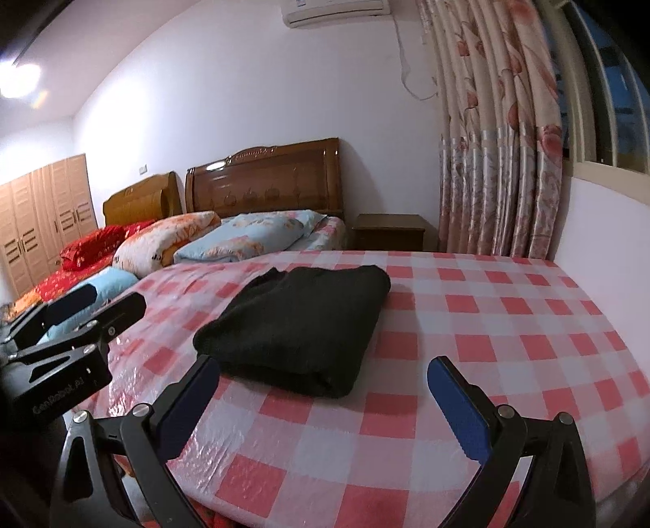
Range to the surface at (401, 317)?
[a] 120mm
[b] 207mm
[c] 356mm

c

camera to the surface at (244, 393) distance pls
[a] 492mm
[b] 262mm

b

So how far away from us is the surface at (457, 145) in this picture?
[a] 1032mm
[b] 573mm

a

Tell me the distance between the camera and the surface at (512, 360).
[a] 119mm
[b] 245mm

b

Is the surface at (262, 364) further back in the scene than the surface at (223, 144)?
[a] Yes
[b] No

b

